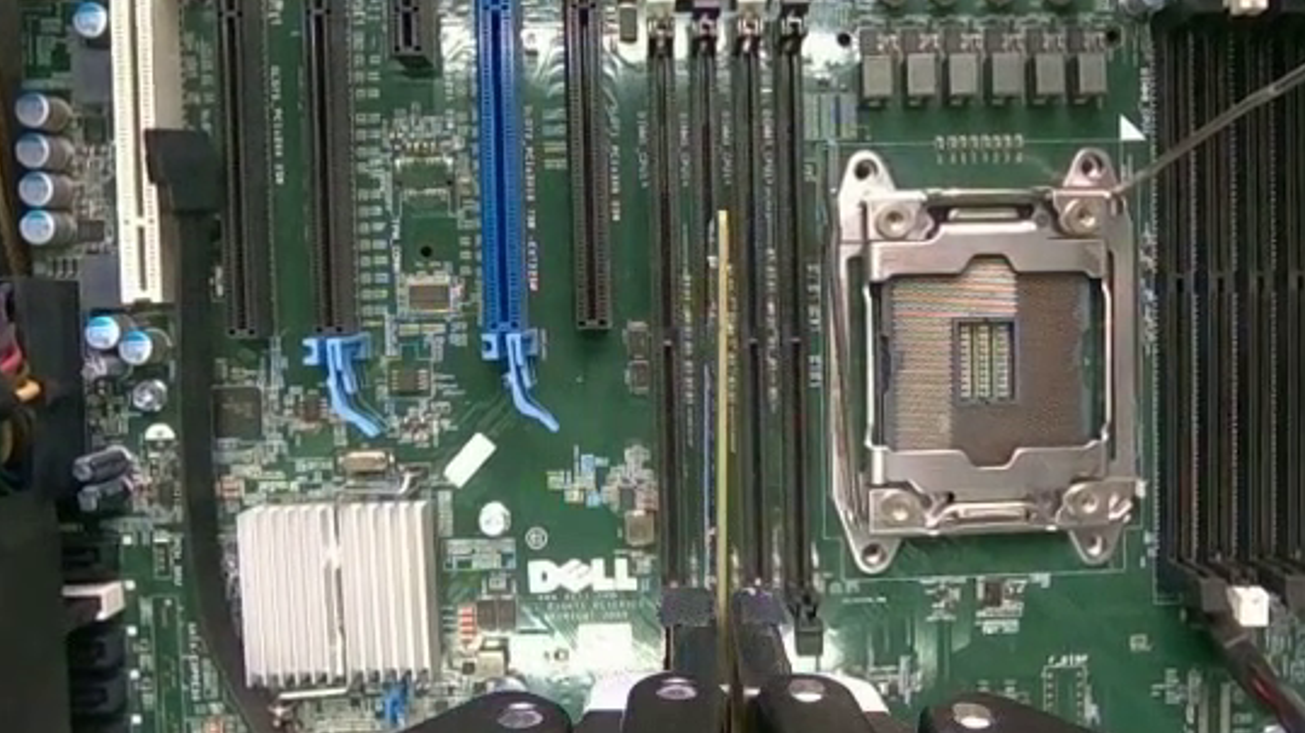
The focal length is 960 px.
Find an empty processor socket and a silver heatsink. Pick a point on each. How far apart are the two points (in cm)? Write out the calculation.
Empty processor socket: at (984, 342), depth: about 23.4 cm
Silver heatsink: at (335, 589), depth: about 22.7 cm
Offset across the image: about 16.8 cm
Depth offset = 23.4 - 22.7 = 0.7 cm
Distance = sqrt(offset across the image^2 + depth offset^2) = sqrt(16.8^2 + 0.7^2) = 16.8 cm
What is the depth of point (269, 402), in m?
0.232
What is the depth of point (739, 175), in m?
0.231
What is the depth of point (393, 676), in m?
0.231
